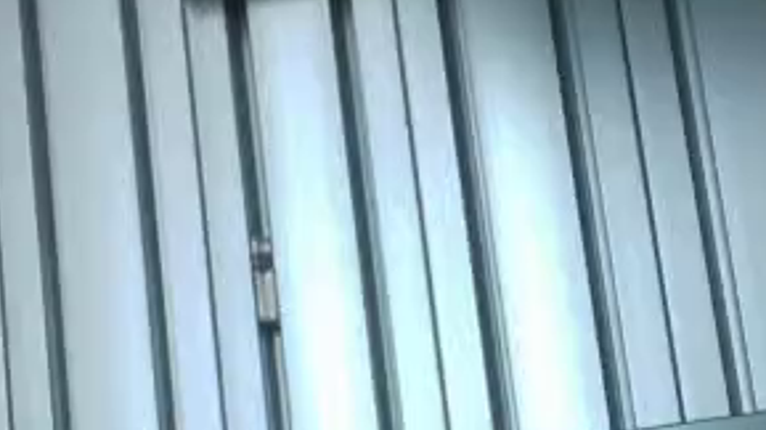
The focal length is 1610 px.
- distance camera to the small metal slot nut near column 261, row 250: 454 millimetres
